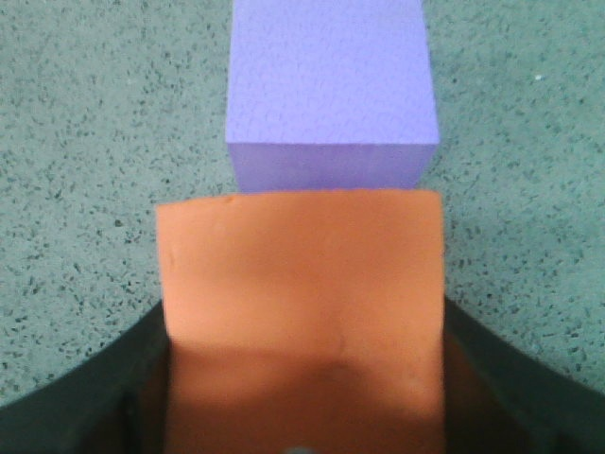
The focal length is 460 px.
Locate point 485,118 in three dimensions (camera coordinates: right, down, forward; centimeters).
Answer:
(7.9, -3.8, 20.2)

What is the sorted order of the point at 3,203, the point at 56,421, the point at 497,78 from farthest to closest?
the point at 497,78 > the point at 3,203 > the point at 56,421

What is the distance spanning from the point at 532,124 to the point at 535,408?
6.40 inches

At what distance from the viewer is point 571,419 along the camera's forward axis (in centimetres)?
6.4

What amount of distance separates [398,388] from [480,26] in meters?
0.190

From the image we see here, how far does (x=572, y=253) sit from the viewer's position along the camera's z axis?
0.590ft

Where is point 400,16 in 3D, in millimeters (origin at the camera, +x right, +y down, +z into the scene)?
(30, -59, 146)

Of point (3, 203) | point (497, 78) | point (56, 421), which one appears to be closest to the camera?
point (56, 421)

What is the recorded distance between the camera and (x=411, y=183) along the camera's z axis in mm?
153

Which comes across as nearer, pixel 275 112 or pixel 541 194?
pixel 275 112

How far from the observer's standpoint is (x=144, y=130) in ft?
0.649

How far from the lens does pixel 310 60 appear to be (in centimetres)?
13.9

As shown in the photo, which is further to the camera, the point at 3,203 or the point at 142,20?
the point at 142,20

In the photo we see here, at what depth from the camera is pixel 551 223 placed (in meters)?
0.184

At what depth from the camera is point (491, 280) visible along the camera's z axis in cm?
17.6

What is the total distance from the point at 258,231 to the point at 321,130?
52 mm

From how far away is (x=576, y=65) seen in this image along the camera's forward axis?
0.213m

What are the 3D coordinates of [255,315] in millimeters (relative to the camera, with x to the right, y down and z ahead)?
(-9, 21, 87)

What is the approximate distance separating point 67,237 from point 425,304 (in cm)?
14.6

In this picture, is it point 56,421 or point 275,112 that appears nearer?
point 56,421

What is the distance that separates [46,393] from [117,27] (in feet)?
0.629

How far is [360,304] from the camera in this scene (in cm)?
8.8

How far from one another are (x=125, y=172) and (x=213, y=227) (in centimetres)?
11.9
